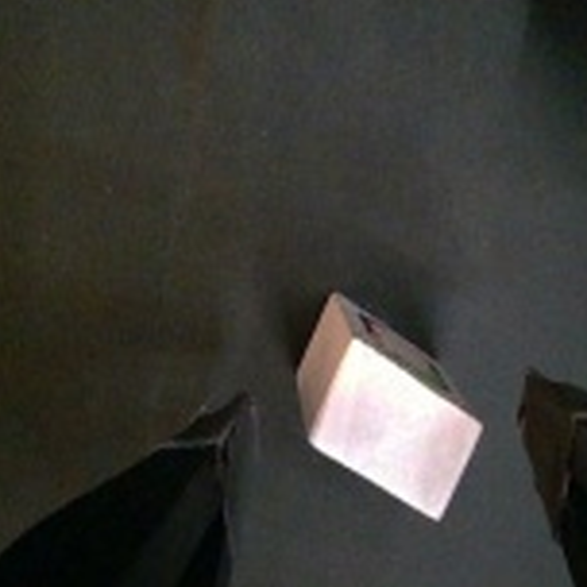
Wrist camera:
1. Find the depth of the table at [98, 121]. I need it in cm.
Roughly 16.1 centimetres.
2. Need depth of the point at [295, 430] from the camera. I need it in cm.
17.7 centimetres, roughly.
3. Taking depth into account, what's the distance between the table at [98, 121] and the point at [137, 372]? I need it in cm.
approx 5.0 centimetres
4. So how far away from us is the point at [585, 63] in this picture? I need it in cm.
Roughly 17.4 centimetres from the viewpoint.
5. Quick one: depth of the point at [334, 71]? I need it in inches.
Roughly 6.6 inches.
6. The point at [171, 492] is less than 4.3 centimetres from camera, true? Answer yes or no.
No.
